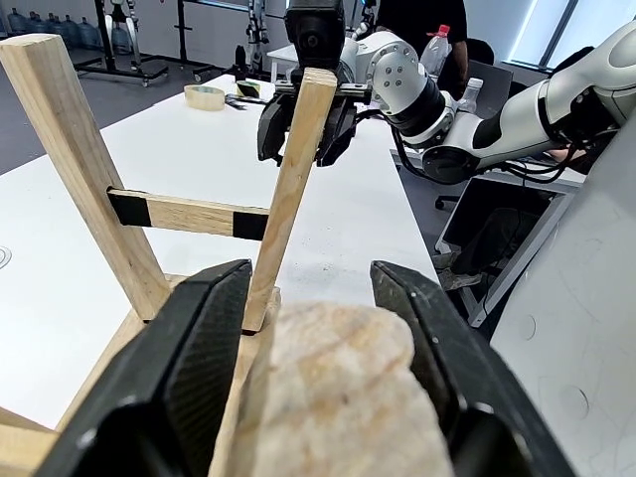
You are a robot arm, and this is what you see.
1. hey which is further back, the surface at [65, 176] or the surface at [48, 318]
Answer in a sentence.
Of the surface at [65, 176] and the surface at [48, 318], the one with the larger depth is the surface at [48, 318].
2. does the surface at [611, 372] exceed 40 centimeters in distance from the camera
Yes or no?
no
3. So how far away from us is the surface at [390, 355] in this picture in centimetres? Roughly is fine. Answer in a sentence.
From the viewpoint of this photo, the surface at [390, 355] is 6 centimeters away.
